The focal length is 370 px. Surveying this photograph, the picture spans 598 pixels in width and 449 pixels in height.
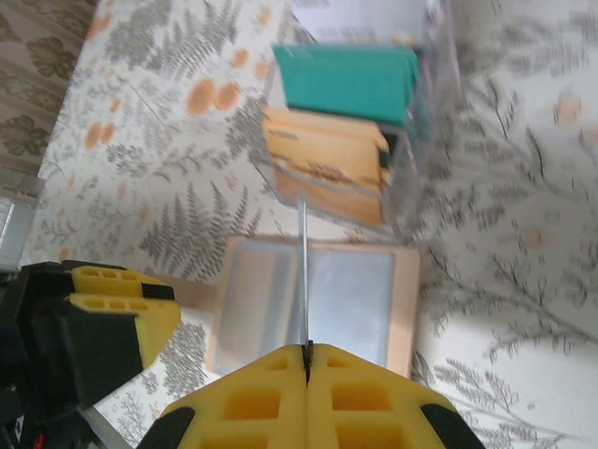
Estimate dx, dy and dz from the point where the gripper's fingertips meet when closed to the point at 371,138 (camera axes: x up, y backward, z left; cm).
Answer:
(7.9, -9.2, -3.4)

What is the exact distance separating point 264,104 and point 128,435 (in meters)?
0.31

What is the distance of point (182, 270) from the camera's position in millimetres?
321

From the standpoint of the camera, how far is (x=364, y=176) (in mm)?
202

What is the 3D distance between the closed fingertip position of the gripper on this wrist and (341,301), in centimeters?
12.9

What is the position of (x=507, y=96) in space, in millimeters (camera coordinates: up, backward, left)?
(71, -201, -115)

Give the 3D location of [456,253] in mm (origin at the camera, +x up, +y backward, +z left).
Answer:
(-16, -198, -84)

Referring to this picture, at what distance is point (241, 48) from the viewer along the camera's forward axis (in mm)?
347

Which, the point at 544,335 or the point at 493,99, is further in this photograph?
the point at 493,99

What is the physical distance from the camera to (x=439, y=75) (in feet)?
0.61

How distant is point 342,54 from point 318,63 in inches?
0.69

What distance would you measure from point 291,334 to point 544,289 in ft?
0.47

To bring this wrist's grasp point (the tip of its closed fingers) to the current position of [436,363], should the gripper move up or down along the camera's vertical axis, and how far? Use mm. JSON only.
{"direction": "down", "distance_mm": 38}

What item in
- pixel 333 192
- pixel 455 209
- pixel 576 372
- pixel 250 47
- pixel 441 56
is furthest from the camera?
pixel 250 47

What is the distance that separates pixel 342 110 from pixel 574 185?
0.12 meters

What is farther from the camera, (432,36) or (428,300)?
(428,300)

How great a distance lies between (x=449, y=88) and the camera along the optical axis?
0.652 feet

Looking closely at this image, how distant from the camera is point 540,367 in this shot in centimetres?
16.6

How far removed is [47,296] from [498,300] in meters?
0.25

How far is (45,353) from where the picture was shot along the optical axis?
0.18 metres

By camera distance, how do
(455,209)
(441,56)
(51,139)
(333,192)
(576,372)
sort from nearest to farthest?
(576,372), (441,56), (455,209), (333,192), (51,139)

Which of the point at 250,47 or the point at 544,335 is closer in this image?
the point at 544,335

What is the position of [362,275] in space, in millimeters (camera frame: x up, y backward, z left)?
(-30, -215, -35)

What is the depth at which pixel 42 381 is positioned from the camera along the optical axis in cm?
18.2

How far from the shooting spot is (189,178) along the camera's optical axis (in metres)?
0.35

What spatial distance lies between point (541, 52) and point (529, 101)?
28 mm

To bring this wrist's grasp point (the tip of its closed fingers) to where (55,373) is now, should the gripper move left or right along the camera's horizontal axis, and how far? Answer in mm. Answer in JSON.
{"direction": "left", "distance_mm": 127}
